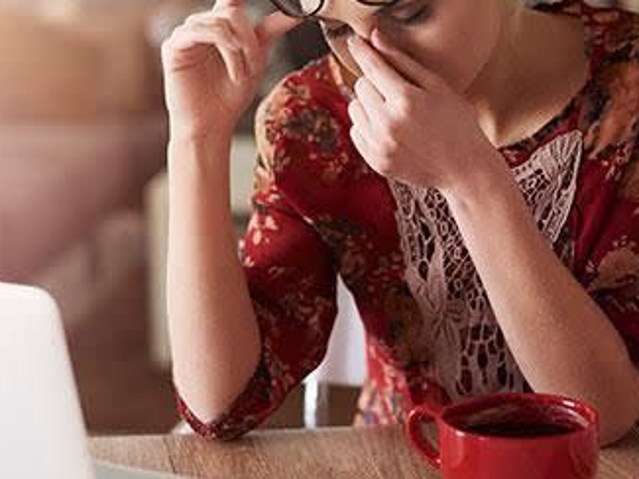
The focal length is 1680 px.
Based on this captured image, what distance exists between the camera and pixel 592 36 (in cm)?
151

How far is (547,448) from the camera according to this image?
40.8 inches

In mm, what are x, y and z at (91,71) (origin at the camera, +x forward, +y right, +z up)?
(5469, -743, 548)

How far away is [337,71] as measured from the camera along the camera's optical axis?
1.53m

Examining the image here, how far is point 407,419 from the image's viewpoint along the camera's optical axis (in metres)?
1.13

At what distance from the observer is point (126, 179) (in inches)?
199

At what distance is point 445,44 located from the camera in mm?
1338

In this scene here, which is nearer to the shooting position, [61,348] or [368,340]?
[61,348]

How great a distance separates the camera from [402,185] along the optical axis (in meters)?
1.51

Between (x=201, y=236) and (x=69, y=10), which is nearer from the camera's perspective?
(x=201, y=236)

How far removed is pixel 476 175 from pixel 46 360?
0.46 metres

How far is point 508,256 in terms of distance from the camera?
4.17 ft

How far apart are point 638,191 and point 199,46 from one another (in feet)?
1.29

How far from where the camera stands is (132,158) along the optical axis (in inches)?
200

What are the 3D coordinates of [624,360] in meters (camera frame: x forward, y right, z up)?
(1.30, 0.23, -0.09)

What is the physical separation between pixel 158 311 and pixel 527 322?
8.57 feet

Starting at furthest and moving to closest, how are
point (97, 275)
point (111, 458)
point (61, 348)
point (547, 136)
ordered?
point (97, 275)
point (547, 136)
point (111, 458)
point (61, 348)

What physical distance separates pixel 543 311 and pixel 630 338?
0.43ft

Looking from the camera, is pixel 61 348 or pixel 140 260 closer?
pixel 61 348

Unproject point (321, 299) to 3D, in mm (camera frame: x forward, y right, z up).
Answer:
(1494, 2, -53)

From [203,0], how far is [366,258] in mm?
5294

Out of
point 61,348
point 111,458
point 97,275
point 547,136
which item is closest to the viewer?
point 61,348

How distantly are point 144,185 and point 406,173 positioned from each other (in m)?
3.94
